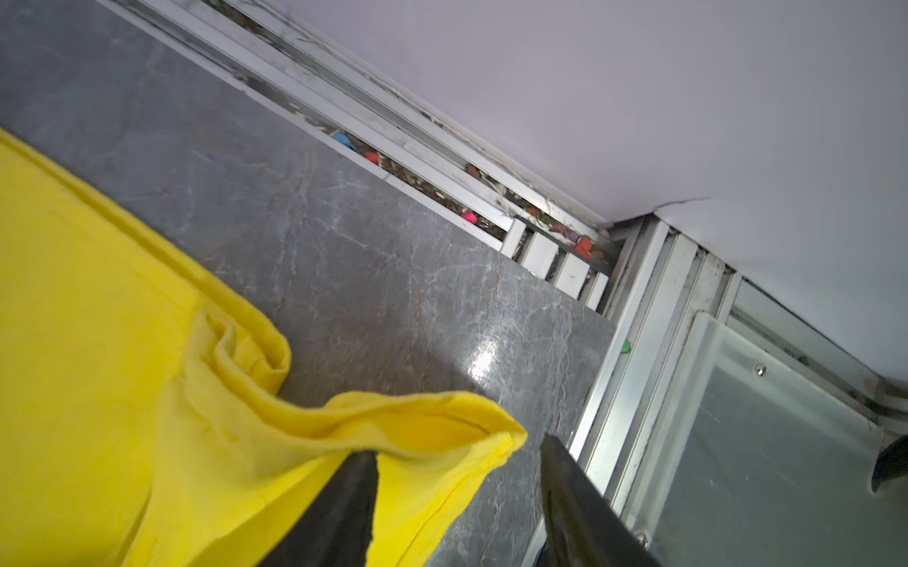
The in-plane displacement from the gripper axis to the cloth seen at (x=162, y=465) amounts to 141 mm left and 56 mm down.
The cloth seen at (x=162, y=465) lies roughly 156 mm from the fingertips.
